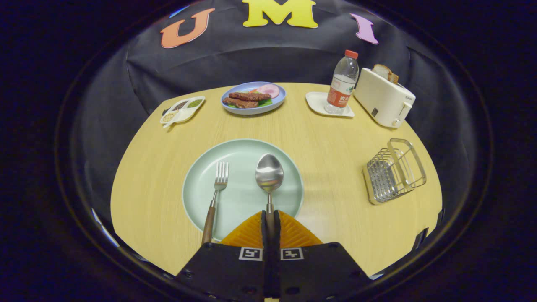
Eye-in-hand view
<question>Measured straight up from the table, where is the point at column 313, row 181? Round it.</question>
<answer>0 inches.</answer>
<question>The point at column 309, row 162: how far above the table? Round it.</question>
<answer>0 inches.</answer>
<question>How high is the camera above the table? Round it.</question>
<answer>9 inches.</answer>
